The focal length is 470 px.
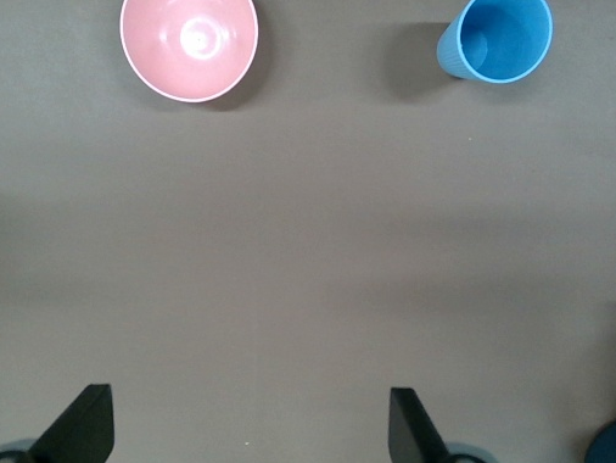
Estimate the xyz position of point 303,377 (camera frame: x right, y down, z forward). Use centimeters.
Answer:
(-0.6, 18.5, 60.1)

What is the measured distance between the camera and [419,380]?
60.7cm

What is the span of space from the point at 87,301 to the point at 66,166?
166mm

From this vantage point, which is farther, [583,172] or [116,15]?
[583,172]

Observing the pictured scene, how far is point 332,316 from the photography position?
0.582m

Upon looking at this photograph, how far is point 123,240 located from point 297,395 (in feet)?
0.959

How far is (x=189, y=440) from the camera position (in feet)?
2.031

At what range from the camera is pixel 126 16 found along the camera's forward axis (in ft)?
1.477

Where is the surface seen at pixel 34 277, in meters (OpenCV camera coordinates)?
(-0.334, 0.056, 0.558)

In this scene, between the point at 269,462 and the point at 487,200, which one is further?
the point at 269,462

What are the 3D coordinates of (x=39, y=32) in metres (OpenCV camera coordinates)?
(-0.292, -0.217, 0.494)

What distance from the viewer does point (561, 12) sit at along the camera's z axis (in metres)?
0.508

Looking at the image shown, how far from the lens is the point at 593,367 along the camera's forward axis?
0.610 meters

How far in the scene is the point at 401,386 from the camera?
1.996 feet

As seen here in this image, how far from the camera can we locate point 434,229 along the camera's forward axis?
1.839ft

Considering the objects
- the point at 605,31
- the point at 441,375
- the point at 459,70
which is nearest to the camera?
the point at 459,70

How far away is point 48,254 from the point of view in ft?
1.810

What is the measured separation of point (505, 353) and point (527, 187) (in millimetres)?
211

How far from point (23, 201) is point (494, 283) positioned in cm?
57.0

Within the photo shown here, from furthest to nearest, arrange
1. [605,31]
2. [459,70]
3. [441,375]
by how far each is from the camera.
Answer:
1. [441,375]
2. [605,31]
3. [459,70]

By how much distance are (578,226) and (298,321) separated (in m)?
0.350

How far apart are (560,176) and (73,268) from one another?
58.4 centimetres

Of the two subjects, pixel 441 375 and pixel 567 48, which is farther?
pixel 441 375
